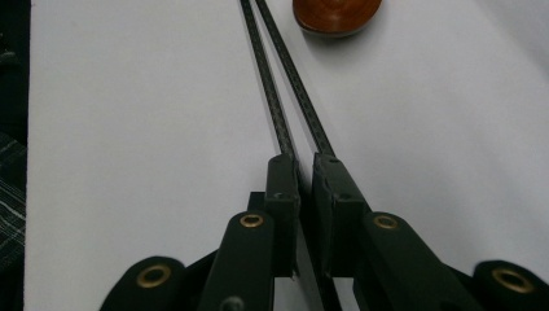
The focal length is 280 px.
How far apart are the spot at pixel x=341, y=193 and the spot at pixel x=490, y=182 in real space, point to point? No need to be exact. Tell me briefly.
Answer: Just about 8 cm.
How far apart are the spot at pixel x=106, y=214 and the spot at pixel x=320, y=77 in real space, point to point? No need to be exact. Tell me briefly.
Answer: Just about 11 cm.
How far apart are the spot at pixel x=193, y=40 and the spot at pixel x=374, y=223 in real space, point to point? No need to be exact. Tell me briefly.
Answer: Just about 12 cm.
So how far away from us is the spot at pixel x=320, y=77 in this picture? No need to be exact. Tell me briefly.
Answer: Depth: 13 cm.
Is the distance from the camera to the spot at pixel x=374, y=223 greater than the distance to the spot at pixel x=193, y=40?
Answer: no
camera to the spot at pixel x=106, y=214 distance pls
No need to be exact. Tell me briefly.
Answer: The camera is 11 cm from the spot at pixel x=106, y=214.
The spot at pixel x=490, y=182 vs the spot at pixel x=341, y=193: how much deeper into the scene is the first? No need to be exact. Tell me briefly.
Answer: It's 4 cm deeper.
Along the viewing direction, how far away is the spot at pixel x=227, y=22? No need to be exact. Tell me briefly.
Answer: It's 14 cm away.
